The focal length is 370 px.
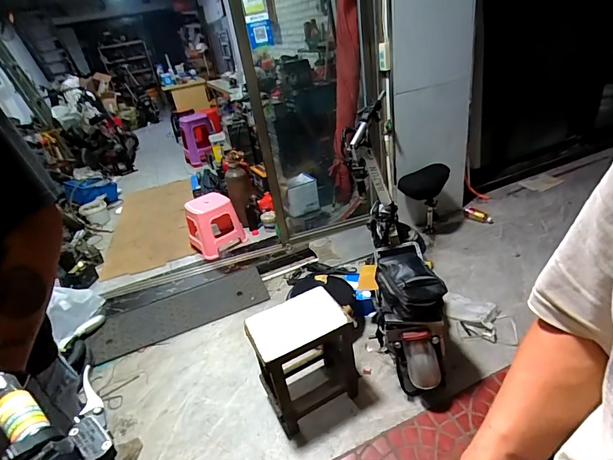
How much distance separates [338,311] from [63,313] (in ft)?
4.94

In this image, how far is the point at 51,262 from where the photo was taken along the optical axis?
23.19 inches

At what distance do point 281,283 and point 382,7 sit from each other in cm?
169.1

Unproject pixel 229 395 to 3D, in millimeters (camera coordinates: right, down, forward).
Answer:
(-319, 685, 1515)

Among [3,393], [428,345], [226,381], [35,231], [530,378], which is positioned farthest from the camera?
[226,381]

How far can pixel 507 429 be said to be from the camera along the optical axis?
37.8 cm

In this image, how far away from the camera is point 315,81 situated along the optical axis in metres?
2.38

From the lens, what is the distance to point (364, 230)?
7.740ft

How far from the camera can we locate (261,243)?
95.27 inches

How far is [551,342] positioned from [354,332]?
4.322 ft

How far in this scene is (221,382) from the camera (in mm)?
1581

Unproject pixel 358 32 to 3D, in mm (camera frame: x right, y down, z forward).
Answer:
(325, -1237, 2290)

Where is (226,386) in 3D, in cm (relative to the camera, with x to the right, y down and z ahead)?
(-34.0, 66.7, 155.7)

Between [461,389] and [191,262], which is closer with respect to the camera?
[461,389]

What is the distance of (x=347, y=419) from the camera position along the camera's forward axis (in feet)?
4.50

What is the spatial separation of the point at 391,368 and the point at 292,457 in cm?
51.6

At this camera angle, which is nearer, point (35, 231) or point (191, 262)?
point (35, 231)

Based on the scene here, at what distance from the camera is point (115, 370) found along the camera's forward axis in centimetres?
174.7

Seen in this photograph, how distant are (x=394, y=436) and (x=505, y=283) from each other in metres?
1.00

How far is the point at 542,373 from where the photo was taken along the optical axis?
377 mm

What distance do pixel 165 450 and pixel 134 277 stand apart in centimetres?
118.4

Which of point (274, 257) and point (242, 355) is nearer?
point (242, 355)

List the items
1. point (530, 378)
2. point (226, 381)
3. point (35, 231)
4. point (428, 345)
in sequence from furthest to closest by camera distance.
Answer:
point (226, 381), point (428, 345), point (35, 231), point (530, 378)
